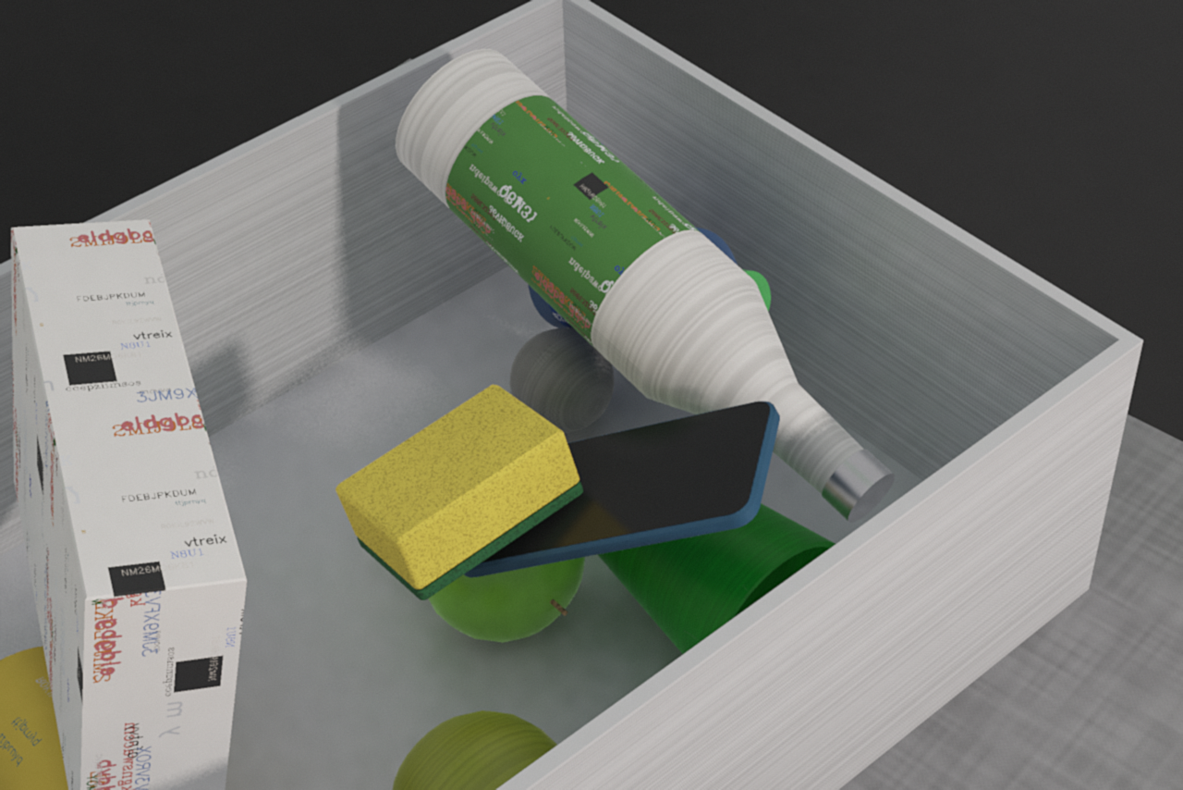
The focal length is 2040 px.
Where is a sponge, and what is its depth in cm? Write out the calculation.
Location: (459, 490)
Edges: (367, 552), (554, 426)
Apparent size = √((554 - 367)² + (552 - 426)²) = 225 px
True size ≈ 10.2 cm
Distance from the camera = focal length × true size / apparent size = 2040 × 10.2 / 225 = 92.5 cm
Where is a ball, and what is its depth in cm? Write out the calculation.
Location: (563, 378)
Edges: (522, 347), (607, 407)
Apparent size = √((607 - 522)² + (407 - 347)²) = 104 px
True size ≈ 5.5 cm
Distance from the camera = focal length × true size / apparent size = 2040 × 5.5 / 104 = 107.9 cm
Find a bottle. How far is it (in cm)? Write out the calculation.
Location: (619, 263)
Edges: (597, 349), (704, 237)
Apparent size = √((704 - 597)² + (349 - 237)²) = 155 px
True size ≈ 7.4 cm
Distance from the camera = focal length × true size / apparent size = 2040 × 7.4 / 155 = 97.4 cm
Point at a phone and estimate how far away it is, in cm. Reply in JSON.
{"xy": [654, 487], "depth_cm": 90.4}
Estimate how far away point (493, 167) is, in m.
0.991
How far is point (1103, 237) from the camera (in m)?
2.239
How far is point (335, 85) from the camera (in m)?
2.482
